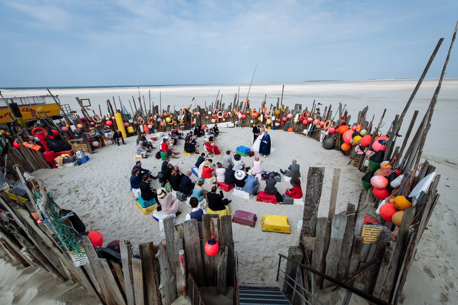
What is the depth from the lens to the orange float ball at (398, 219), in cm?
373.4
